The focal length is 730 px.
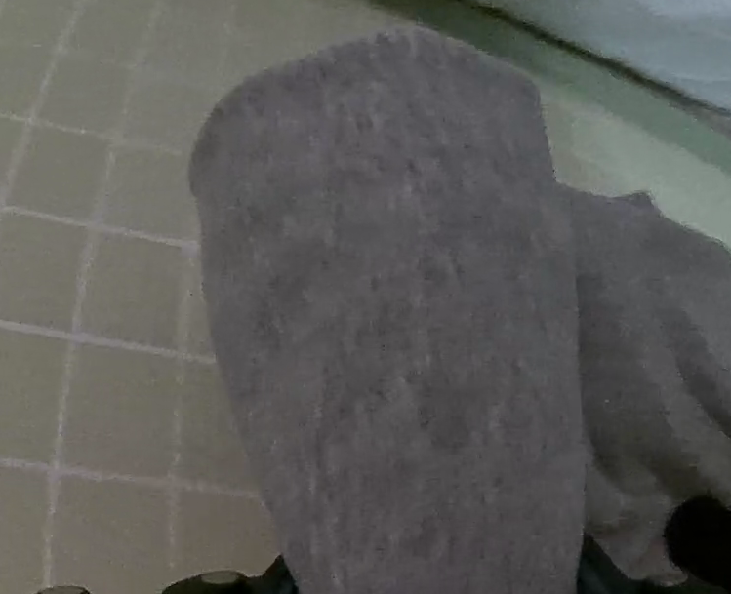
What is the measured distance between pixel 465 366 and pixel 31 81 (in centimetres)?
26.4

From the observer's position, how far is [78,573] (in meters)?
0.194

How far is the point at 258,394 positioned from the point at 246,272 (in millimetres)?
22

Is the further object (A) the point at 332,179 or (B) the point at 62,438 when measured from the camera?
(B) the point at 62,438

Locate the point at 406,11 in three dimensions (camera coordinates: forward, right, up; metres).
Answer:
(0.437, 0.022, 0.182)

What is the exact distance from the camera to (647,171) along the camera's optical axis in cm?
46.4

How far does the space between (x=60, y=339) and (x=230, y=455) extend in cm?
7.0

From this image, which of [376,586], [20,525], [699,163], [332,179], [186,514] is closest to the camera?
[376,586]

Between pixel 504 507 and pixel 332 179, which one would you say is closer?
pixel 504 507

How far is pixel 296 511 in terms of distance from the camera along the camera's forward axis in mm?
107

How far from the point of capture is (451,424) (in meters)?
0.108

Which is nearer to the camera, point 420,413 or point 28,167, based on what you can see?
point 420,413

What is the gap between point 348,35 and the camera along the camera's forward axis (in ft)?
1.308

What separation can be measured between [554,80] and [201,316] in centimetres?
32.4

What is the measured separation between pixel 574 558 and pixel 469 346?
3.7 cm

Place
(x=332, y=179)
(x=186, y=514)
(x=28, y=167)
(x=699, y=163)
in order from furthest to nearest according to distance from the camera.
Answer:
(x=699, y=163) → (x=28, y=167) → (x=186, y=514) → (x=332, y=179)

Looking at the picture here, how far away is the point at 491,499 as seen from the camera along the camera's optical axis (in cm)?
10.4

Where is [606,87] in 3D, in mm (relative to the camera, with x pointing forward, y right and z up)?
(500, 173, 158)

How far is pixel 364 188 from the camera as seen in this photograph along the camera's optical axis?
124mm

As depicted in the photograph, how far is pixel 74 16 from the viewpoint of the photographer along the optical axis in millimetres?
319

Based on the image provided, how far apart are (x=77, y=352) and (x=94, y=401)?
0.060 feet

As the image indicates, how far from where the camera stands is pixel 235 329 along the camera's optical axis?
0.408 feet

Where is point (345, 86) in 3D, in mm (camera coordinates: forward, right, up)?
(133, -4, 40)
